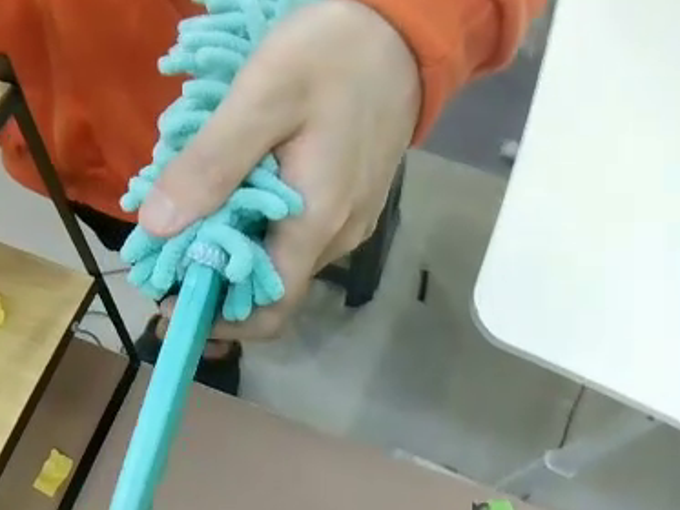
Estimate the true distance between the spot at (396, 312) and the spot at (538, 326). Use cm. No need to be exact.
93 centimetres
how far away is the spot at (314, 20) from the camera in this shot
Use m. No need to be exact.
0.21 metres
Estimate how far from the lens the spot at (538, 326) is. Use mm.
618 millimetres
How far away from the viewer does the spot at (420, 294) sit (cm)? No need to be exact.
157 centimetres
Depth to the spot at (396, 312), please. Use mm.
1542 millimetres
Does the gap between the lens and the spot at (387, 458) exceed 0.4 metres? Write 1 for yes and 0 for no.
1
